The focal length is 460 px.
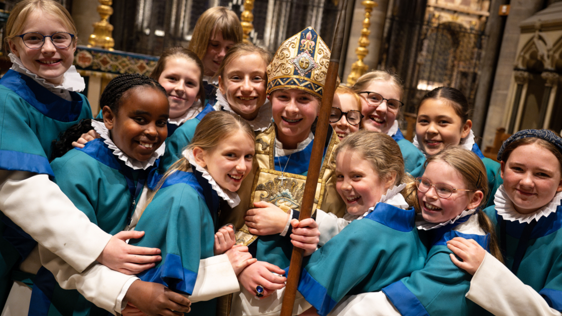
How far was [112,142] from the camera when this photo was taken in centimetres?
190

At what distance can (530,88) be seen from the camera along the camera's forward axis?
938cm

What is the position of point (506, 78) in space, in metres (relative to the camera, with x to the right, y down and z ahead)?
(4.95, -1.74, 9.91)

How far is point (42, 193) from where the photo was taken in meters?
1.73

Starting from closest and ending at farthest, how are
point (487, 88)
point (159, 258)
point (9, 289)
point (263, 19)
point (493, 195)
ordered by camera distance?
point (159, 258) < point (9, 289) < point (493, 195) < point (487, 88) < point (263, 19)

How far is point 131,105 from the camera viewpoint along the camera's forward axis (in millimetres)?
1878

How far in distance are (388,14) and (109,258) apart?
12.7 m

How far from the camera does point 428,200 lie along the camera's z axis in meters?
1.84

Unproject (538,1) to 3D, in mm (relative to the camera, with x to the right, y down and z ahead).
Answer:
(5478, -3328, 9520)

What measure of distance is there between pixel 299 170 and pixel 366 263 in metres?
0.57

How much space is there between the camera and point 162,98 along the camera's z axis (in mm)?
1931

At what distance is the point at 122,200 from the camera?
1.90 m

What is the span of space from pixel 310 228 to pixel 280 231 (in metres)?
0.20

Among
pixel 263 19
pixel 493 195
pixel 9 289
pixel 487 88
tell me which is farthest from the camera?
pixel 263 19

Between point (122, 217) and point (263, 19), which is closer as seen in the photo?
point (122, 217)

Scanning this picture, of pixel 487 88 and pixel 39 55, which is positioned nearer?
pixel 39 55

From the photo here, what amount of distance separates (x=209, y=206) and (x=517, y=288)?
1204mm

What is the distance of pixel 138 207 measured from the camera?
1.96 meters

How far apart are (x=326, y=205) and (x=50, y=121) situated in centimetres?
127

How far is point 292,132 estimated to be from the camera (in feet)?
6.79

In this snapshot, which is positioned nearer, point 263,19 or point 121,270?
point 121,270

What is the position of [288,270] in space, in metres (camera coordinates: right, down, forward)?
(0.03, 0.43, 1.79)

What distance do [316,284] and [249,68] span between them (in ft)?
3.59
